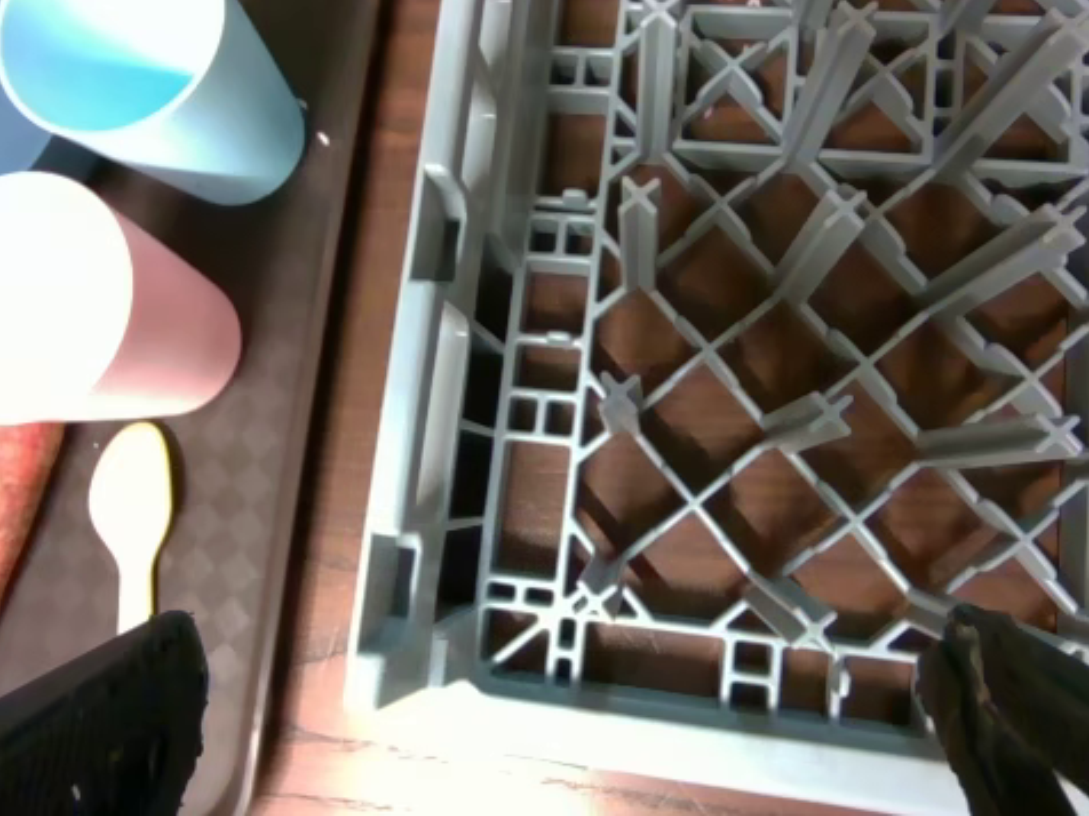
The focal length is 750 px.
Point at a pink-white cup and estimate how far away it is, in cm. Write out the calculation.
Location: (67, 328)
Opposite edges: (63, 177), (73, 420)
Span in pixels = √((73 − 63)² + (420 − 177)²) = 243 px
Actual span ≈ 7.3 cm
Depth = focal length × actual span / span in pixels = 750 × 7.3 / 243 = 22.5 cm
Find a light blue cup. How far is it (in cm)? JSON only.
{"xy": [138, 72], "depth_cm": 26.8}
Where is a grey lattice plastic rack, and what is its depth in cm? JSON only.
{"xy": [488, 622], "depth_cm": 26.9}
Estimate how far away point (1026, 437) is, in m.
0.191
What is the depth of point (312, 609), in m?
0.286
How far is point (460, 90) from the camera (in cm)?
20.2
